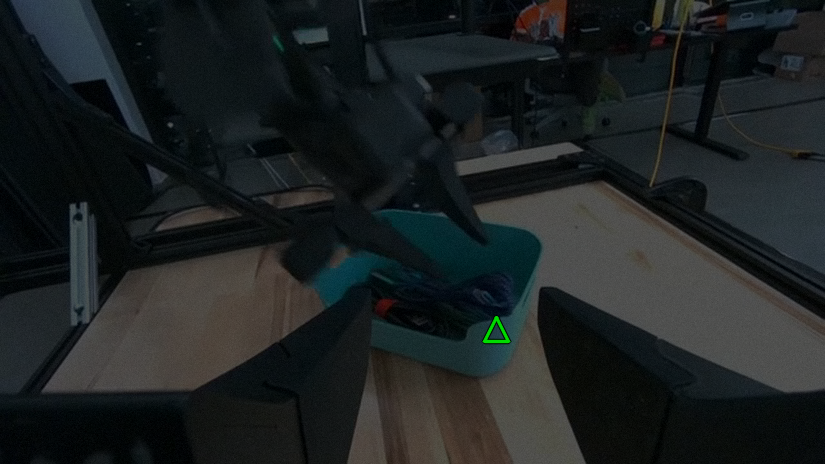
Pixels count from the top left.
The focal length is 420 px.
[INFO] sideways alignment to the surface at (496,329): right: 4.7 cm
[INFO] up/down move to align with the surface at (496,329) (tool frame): down: 12.6 cm
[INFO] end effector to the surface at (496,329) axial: 17.6 cm
